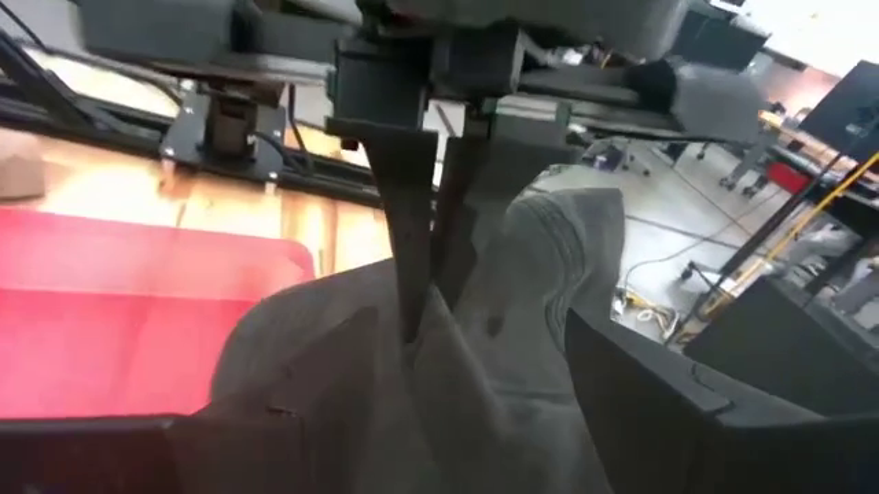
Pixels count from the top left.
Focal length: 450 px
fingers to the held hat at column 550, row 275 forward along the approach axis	5.3 centimeters.
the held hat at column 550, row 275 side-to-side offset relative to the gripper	3.1 centimeters to the right.
